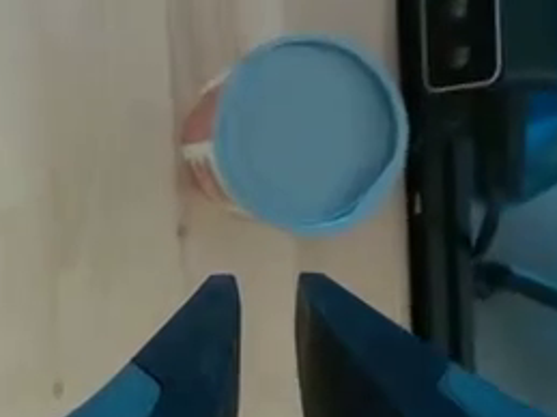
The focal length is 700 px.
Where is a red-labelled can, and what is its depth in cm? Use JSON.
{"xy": [302, 134], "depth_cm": 22.1}
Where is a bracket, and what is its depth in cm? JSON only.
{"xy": [448, 26], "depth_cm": 25.9}
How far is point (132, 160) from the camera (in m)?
0.267
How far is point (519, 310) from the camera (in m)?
1.138
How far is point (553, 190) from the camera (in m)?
1.149
